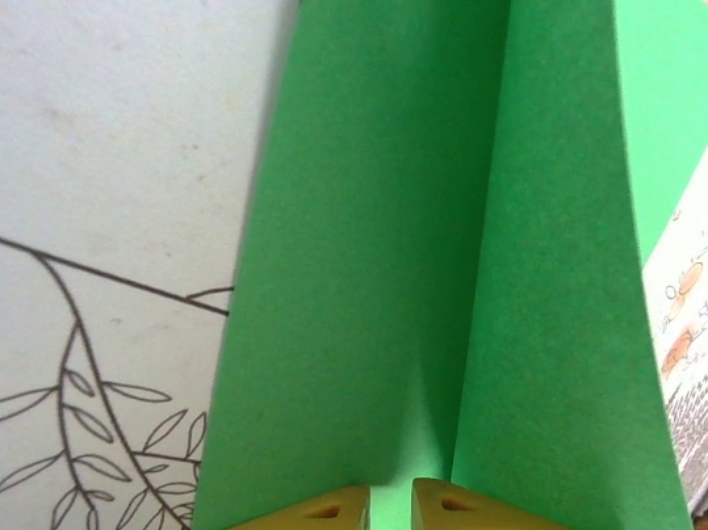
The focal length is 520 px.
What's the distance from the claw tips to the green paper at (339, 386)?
approx 1.3 in

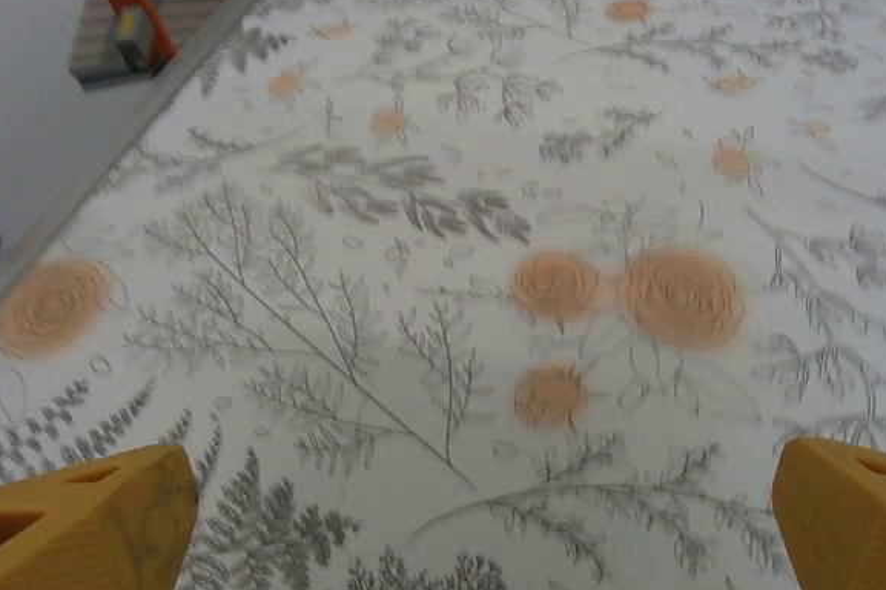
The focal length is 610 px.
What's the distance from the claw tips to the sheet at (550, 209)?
approx 5.6 in

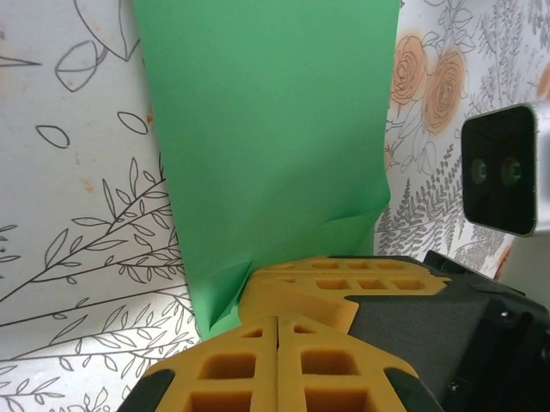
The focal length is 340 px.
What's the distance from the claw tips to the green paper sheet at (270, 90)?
approx 2.7 in

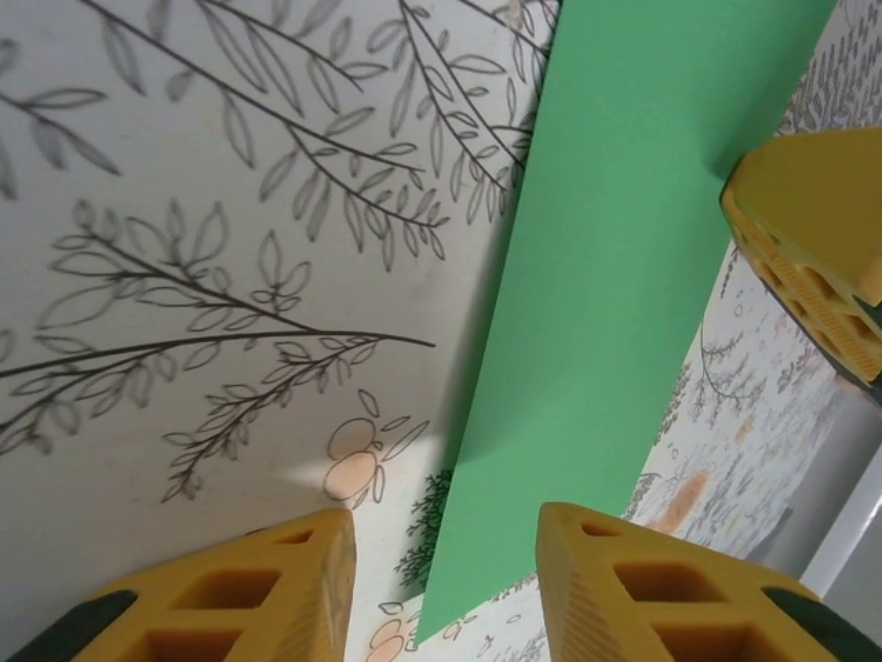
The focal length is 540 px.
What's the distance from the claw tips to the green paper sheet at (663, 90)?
approx 3.5 in

